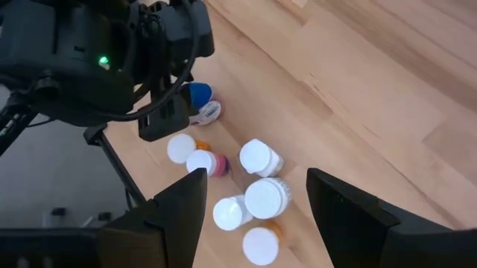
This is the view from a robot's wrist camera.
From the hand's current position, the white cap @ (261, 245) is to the right.
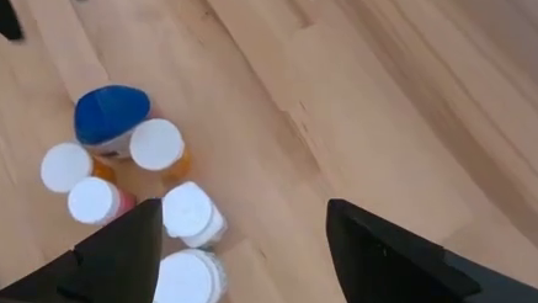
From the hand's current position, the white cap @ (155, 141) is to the left.
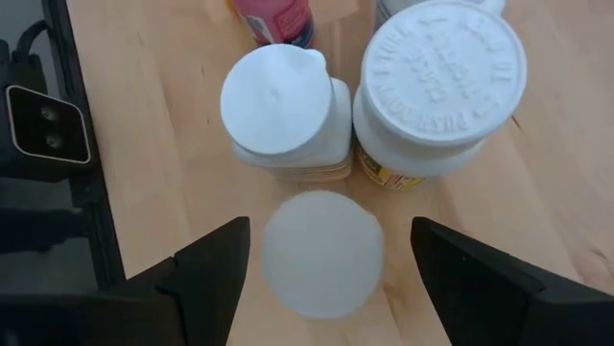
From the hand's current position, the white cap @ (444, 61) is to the right.
